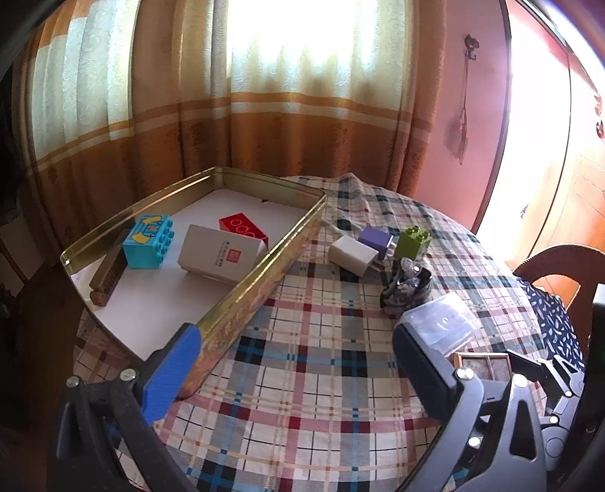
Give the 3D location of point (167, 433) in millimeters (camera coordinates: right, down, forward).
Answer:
(-85, 116, 103)

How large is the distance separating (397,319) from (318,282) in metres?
0.09

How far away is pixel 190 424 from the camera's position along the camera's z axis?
0.11 m

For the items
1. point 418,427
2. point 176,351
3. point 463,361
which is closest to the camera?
point 176,351

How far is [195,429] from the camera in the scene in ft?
0.36

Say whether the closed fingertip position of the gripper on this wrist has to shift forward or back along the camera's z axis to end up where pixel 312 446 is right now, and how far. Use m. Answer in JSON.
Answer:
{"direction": "back", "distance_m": 0.018}

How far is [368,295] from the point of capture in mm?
227

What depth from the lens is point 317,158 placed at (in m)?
0.67

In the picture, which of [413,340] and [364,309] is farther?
[364,309]

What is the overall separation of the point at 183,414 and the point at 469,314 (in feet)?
0.85

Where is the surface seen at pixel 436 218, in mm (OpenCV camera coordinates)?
(259, -75, 365)

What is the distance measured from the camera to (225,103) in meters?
0.55

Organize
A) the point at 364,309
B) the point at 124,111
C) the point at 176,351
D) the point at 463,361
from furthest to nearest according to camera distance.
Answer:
the point at 124,111 → the point at 364,309 → the point at 463,361 → the point at 176,351

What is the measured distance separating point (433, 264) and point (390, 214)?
0.13 metres

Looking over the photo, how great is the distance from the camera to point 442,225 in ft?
1.13

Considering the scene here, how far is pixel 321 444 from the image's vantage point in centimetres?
11.4

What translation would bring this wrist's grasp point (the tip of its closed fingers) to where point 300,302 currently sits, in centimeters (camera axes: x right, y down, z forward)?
(0.4, 0.6, 8.6)

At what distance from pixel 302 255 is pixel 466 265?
0.24 metres

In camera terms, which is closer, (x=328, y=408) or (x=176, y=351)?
(x=176, y=351)

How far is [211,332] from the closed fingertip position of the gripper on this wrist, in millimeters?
54

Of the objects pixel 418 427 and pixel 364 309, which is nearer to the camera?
pixel 418 427

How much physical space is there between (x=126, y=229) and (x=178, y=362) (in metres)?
0.23

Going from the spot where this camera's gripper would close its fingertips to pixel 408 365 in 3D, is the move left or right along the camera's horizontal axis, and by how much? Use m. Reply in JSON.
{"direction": "right", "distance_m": 0.048}

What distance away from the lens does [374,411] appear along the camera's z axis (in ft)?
0.44

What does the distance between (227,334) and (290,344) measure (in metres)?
0.05

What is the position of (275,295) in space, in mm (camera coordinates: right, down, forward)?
(-20, 35, 222)

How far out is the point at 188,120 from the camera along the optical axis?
0.58 metres
